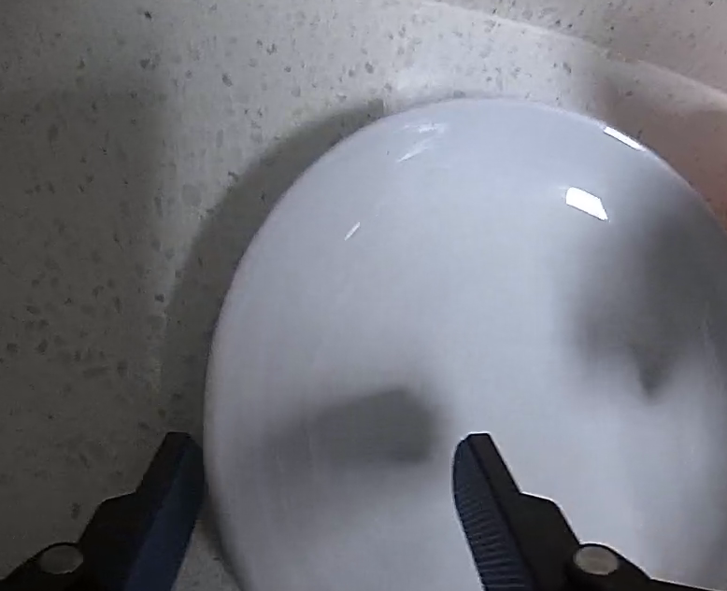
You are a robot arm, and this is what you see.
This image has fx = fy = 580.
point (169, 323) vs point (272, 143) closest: point (169, 323)
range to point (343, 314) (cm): 14.7
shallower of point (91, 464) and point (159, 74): point (91, 464)
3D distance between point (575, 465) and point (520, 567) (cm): 9.2
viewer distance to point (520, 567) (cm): 7.9
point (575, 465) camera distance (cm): 16.1
